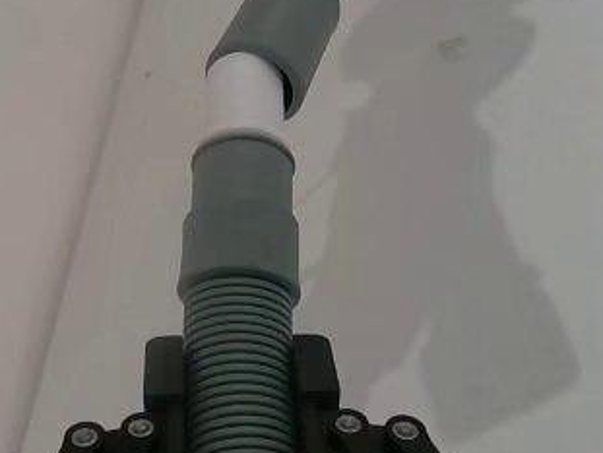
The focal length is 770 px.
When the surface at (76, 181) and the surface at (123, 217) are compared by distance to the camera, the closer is the surface at (123, 217).
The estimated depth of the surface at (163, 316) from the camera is 16.1 in.
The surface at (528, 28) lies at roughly 17.1 in from the camera.
